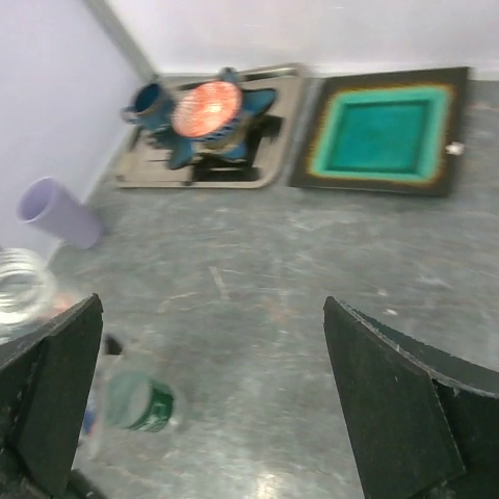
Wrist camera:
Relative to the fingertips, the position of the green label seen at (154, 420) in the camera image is lower.
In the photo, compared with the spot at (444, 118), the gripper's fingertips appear lower.
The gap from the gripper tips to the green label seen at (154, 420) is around 35.1 cm.
